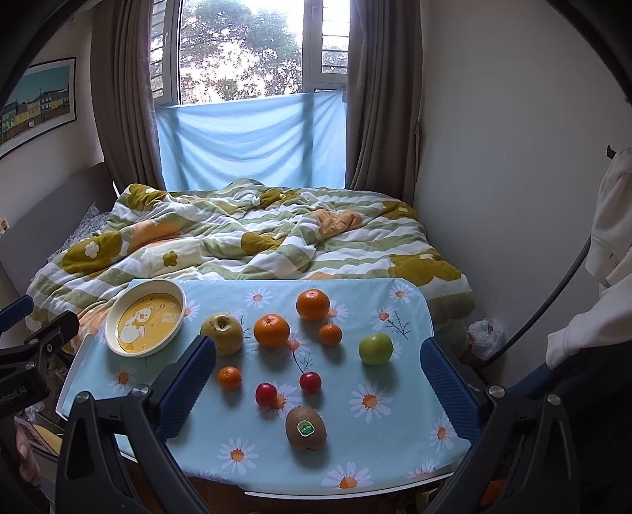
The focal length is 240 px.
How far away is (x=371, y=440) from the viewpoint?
262mm

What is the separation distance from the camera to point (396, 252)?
2.818 feet

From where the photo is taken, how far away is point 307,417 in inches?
10.40

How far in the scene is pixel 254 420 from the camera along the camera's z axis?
0.28 metres

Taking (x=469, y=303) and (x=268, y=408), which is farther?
(x=469, y=303)

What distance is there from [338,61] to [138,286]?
160.1 cm

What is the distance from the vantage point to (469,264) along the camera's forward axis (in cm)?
87.9

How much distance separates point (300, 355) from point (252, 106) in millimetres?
1521

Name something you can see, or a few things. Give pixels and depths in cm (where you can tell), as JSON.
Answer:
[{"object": "yellow pear", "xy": [222, 334], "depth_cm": 33.7}, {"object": "kiwi", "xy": [306, 429], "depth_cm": 24.9}, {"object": "light-blue daisy tablecloth", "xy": [399, 399], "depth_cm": 30.8}, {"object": "white sleeve", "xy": [608, 253]}, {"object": "cream bowl", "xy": [179, 293], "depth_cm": 43.2}]

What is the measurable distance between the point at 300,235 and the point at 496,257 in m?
0.74

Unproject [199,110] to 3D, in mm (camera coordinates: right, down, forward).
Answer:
(-772, -1055, 1211)

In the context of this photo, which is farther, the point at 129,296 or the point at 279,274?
the point at 279,274

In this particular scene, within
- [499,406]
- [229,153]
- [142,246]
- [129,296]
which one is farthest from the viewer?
[229,153]

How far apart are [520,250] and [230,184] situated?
1485 mm

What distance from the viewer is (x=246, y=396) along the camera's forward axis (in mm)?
313

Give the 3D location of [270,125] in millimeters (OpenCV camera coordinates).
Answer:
(-298, -933, 1349)

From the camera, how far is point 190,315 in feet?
1.40

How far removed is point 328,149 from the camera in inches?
58.36
